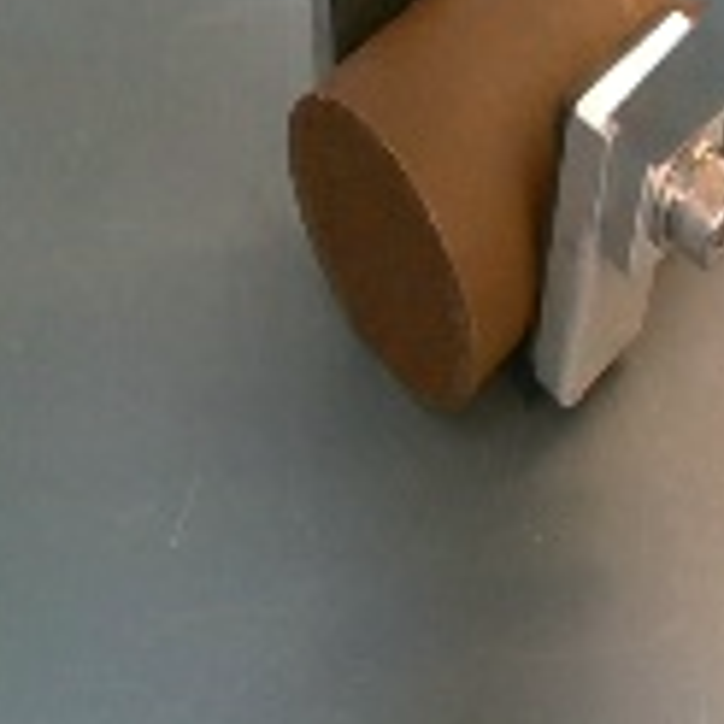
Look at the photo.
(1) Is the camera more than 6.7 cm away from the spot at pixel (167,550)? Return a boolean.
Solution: True
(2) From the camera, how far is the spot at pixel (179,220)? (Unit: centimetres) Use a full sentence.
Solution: Looking through the camera, the spot at pixel (179,220) is about 17.2 cm away.
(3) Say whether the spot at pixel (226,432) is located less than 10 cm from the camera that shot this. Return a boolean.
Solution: False
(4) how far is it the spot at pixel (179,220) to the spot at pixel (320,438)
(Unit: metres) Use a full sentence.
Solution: The spot at pixel (179,220) and the spot at pixel (320,438) sit about 0.047 m from each other.
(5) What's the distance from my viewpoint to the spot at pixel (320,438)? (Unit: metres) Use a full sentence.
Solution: In this image, the depth of the spot at pixel (320,438) is roughly 0.146 m.
